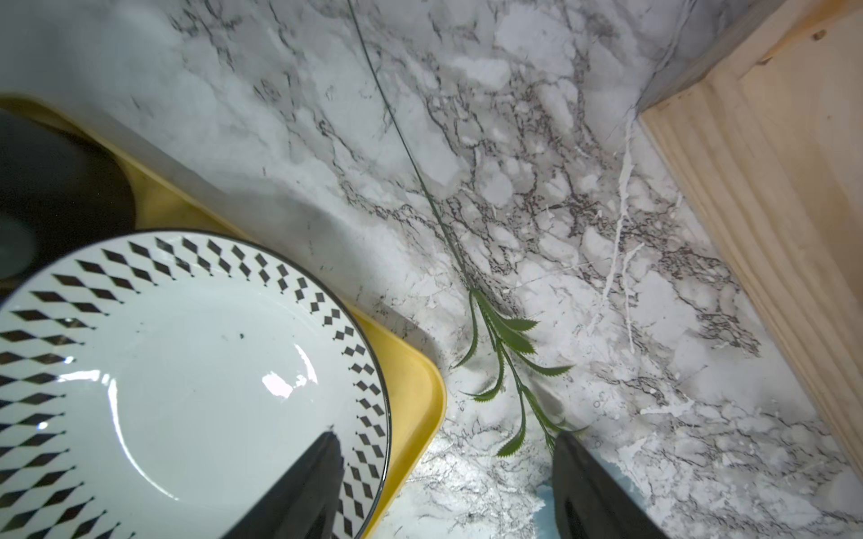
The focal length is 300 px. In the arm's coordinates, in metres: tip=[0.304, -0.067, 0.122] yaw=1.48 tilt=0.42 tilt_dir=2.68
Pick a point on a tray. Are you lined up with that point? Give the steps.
Tray: at (415, 383)
Where the gripper would land: (414, 339)
Offset right in the image ≈ -0.001 m
Offset up in the image ≈ -0.027 m
Image right, in the arm's axes = (cos(yaw), sin(yaw)) = (cos(1.48), sin(1.48)) = (0.091, 0.996)
Image up, in the arm's axes = (-sin(yaw), cos(yaw)) = (-0.996, 0.091)
Move = offset right · image right + offset up · image up = -0.001 · (0.091, 0.996) + (-0.027) · (-0.996, 0.091) = (0.027, -0.003) m
New position = tip + move = (0.304, -0.067) + (0.027, -0.003) = (0.331, -0.070) m
Distance to move = √(0.027² + (-0.003)²) = 0.027 m
Lined up (within 0.02 m)? 0.027 ≥ 0.02, so no
